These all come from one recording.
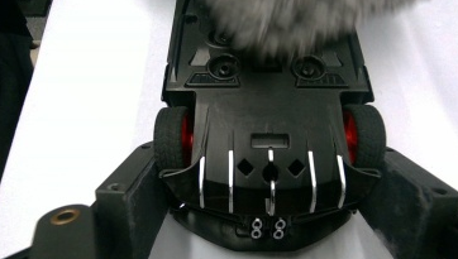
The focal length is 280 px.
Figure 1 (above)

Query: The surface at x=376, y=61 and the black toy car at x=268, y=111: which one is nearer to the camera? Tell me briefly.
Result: Closer: the black toy car at x=268, y=111
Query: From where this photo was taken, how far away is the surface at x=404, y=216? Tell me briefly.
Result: Maybe 6.5cm.
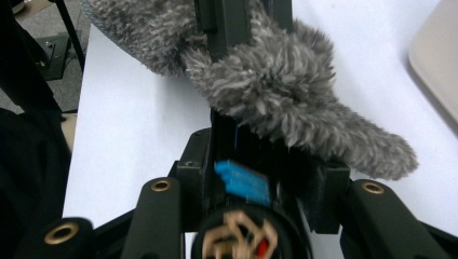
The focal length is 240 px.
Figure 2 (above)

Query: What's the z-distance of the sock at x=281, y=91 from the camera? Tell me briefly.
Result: Around 6.8cm.
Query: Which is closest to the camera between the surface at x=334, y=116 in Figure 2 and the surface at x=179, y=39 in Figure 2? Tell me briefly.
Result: The nearer one is the surface at x=334, y=116 in Figure 2.
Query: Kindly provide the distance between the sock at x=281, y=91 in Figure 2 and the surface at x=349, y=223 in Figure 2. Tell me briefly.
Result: Best guess: 4.2cm.
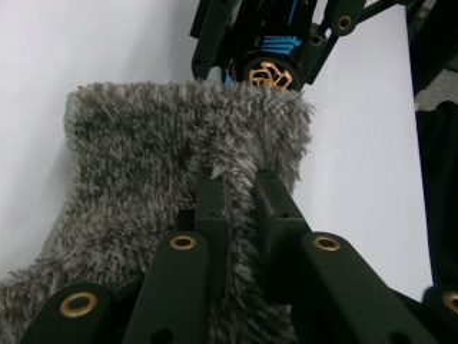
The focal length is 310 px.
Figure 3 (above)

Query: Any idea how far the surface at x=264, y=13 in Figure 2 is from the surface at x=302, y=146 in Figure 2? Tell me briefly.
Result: Close to 3.9cm.
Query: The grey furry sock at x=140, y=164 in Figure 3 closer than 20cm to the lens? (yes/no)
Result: Yes
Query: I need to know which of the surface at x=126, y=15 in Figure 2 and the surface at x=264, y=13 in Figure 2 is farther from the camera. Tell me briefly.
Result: The surface at x=126, y=15 in Figure 2.
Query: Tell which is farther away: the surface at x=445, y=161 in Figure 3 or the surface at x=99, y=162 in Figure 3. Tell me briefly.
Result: That's the surface at x=445, y=161 in Figure 3.
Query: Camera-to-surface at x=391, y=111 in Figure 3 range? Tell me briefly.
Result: Estimated at 21.1cm.
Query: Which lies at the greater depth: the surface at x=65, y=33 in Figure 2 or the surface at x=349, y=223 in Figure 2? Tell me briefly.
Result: It's the surface at x=65, y=33 in Figure 2.
